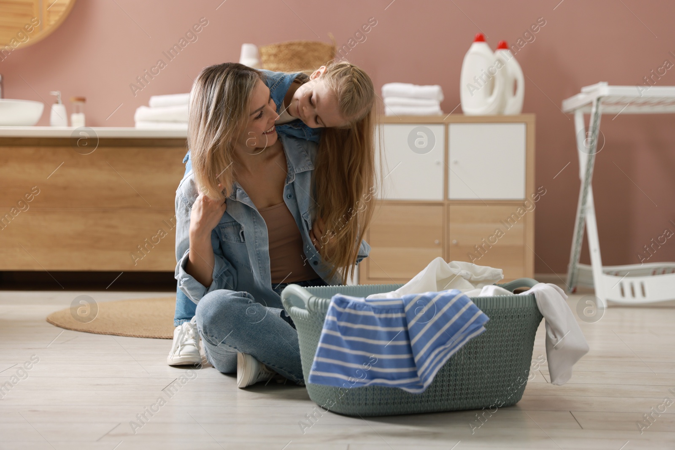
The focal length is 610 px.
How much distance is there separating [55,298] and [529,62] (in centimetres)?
216

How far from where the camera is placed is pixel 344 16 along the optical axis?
2.70 m

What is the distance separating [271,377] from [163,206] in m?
1.36

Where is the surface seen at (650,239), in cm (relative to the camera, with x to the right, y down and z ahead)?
(138, 6, 267)

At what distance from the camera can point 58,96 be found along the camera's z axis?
2.68 metres

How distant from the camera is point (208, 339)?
112 cm

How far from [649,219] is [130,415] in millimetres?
2426

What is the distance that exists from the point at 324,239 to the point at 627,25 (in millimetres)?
2096

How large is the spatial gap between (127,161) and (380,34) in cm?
123

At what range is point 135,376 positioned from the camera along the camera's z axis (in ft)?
3.92

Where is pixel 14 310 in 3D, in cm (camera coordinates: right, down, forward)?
(-105, 28, 196)

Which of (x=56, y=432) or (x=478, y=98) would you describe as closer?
(x=56, y=432)

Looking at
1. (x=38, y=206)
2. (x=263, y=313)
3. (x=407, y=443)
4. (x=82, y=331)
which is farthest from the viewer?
(x=38, y=206)

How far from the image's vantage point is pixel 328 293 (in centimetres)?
113

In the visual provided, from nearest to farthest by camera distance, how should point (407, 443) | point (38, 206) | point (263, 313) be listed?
1. point (407, 443)
2. point (263, 313)
3. point (38, 206)

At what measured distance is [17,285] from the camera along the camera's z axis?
8.33 feet

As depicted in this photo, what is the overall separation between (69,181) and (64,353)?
113cm

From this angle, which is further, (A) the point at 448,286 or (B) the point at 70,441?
(A) the point at 448,286

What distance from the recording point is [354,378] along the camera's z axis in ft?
2.80

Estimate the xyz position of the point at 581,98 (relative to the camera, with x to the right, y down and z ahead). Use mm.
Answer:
(896, -464, 2225)

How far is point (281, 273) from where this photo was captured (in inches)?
49.5

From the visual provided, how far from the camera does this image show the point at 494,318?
3.03 feet
